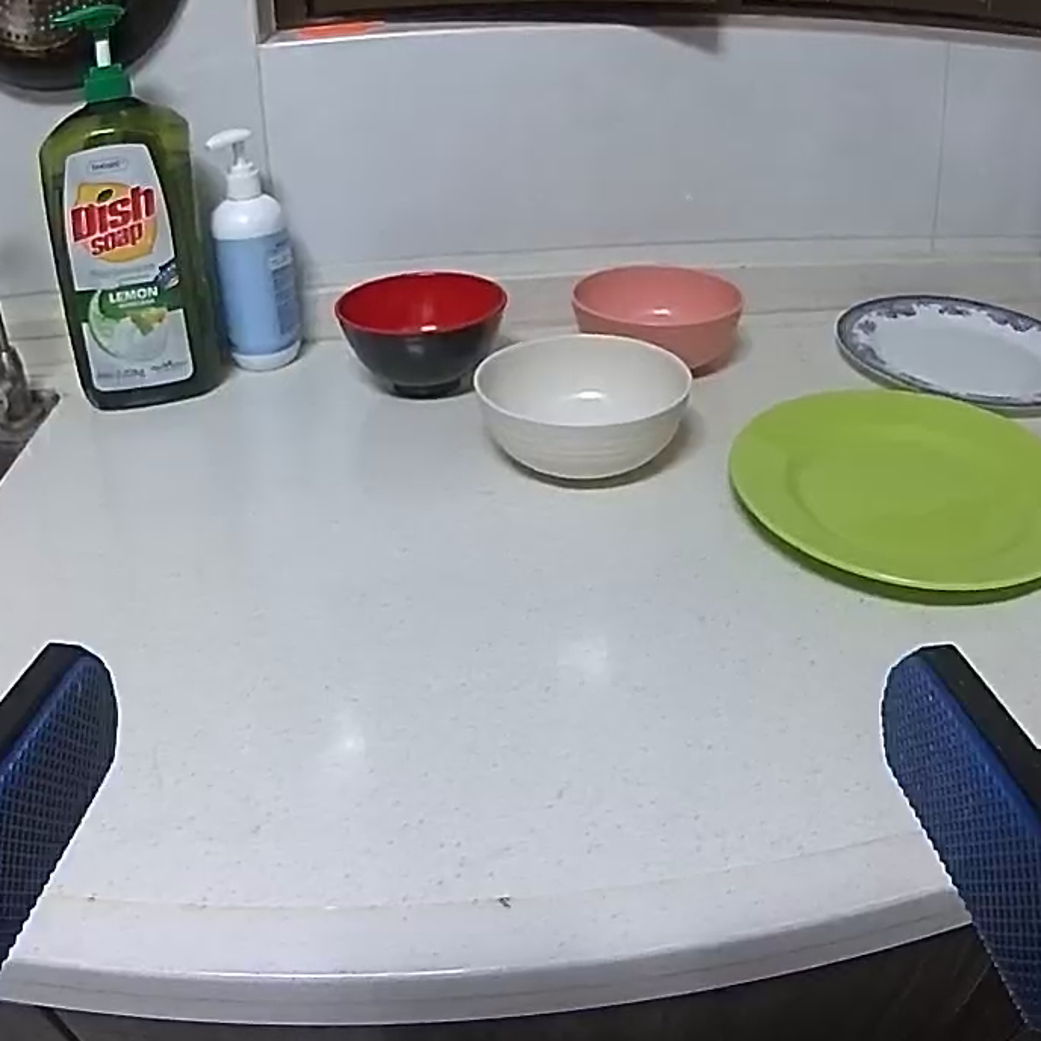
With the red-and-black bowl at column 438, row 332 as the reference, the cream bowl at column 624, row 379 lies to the right in the picture.
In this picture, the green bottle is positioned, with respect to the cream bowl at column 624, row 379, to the left.
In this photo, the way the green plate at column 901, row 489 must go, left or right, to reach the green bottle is left.
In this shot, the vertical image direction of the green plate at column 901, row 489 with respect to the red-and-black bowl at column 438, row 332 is down.
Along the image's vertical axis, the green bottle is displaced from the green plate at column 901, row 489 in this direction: up.
